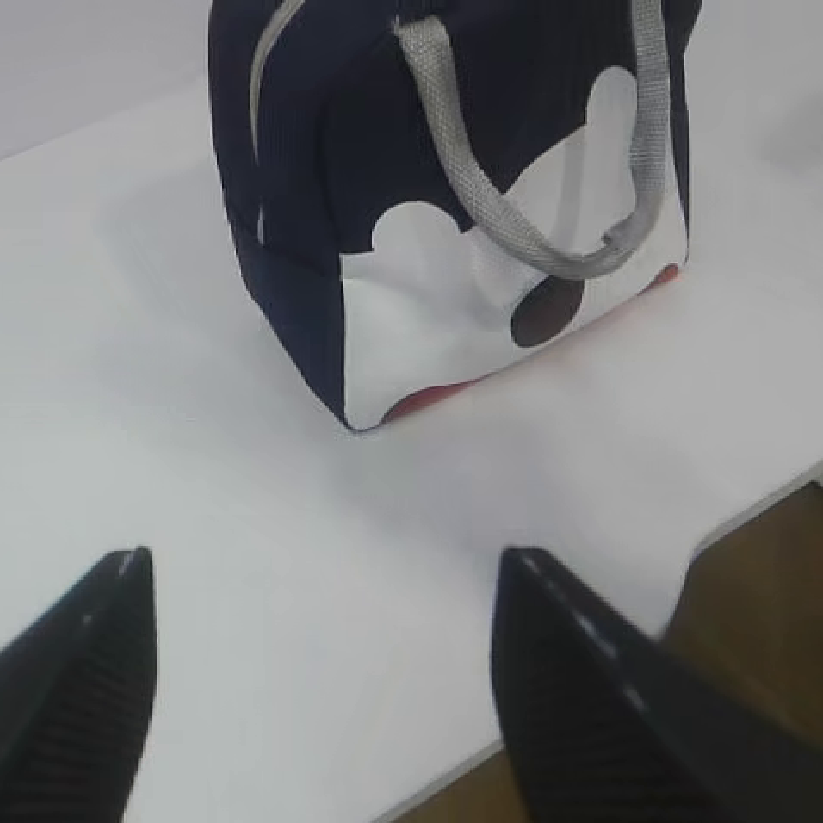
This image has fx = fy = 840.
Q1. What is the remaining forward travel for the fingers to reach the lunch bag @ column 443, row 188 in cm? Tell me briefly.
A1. 24.9 cm.

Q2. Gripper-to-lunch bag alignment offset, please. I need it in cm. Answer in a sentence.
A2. Move the gripper 5.1 cm to the right and 2.4 cm up.

